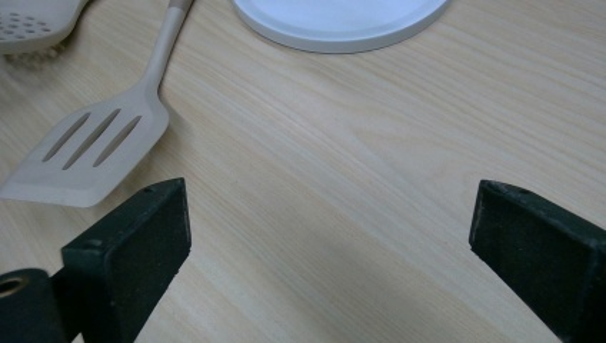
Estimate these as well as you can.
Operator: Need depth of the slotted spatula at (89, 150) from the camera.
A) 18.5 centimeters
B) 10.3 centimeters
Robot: A)
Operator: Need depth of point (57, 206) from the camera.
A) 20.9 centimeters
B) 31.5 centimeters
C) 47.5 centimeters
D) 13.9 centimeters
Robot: A)
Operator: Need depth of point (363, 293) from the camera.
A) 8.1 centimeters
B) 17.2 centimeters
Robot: B)
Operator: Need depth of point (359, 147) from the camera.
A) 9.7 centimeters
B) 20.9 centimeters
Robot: B)
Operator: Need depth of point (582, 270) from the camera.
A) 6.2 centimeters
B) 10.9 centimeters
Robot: A)
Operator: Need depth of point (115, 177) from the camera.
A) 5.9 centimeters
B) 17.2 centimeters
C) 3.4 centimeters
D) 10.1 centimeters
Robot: B)
